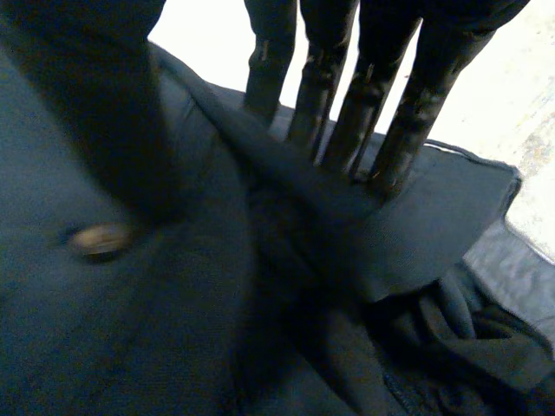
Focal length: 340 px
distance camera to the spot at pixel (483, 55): 52cm
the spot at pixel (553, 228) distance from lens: 47cm
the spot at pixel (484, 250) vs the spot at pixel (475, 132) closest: The spot at pixel (484, 250)
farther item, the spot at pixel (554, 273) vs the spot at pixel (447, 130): The spot at pixel (447, 130)
